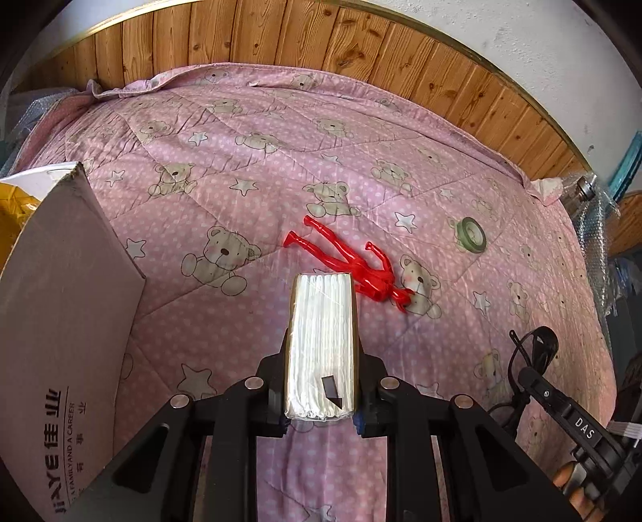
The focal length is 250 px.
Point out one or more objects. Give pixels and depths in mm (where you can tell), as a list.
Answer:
- pink quilt [240,133]: 280 mm
- cardboard box [60,304]

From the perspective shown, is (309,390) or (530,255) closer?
(309,390)

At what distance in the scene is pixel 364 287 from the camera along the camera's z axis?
0.195 m

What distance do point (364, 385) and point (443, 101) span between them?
0.554m

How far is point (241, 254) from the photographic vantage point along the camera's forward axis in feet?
0.649

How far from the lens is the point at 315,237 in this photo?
0.221m

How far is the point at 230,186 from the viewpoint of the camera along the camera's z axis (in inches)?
9.13

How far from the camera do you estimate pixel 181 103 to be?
291 mm

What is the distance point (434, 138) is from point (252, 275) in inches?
18.08

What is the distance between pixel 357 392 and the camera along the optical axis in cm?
7.1

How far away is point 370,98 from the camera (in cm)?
39.0

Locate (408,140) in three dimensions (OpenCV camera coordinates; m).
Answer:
(0.159, -0.239, 0.382)

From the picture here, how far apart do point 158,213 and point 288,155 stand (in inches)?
6.42

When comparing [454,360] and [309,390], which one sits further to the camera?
[454,360]

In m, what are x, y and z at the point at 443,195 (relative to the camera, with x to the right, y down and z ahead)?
(0.180, -0.112, 0.316)

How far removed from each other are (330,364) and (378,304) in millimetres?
136

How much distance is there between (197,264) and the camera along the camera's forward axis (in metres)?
0.184

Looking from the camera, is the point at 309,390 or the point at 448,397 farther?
the point at 448,397
